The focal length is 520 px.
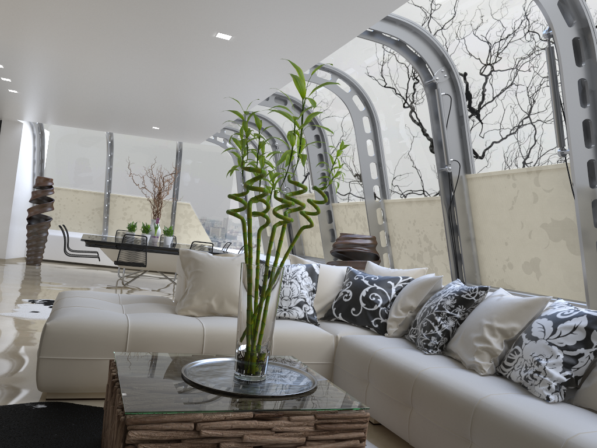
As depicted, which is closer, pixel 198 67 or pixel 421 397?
pixel 421 397

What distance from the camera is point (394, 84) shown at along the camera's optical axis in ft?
19.5

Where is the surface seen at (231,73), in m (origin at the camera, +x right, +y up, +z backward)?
(-0.77, 1.72, -5.91)

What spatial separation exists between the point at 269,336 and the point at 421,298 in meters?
1.51

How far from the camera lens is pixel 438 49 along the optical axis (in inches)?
197

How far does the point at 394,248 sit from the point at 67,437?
15.8 feet

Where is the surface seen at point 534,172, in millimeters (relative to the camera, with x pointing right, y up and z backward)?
(1992, 436, -4367)

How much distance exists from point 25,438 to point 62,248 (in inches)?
403

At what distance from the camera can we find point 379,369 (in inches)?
120

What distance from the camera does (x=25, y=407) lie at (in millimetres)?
2798

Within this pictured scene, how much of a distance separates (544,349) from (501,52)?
3.00 m

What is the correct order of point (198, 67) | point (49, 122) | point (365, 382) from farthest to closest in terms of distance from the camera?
point (49, 122)
point (198, 67)
point (365, 382)

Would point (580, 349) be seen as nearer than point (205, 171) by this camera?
Yes

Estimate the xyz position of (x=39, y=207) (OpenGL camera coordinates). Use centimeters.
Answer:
(-525, 32, -1047)

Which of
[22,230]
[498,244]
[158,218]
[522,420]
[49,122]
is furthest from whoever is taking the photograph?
[22,230]

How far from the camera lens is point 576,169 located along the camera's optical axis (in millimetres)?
3745

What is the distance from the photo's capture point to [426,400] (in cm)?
260

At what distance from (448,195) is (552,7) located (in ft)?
6.61

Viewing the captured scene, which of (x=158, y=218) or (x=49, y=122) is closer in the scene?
(x=158, y=218)

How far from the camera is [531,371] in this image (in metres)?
2.39

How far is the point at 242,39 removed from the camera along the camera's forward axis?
4.86 metres

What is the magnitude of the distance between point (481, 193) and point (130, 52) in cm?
394

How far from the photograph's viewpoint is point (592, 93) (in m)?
3.80
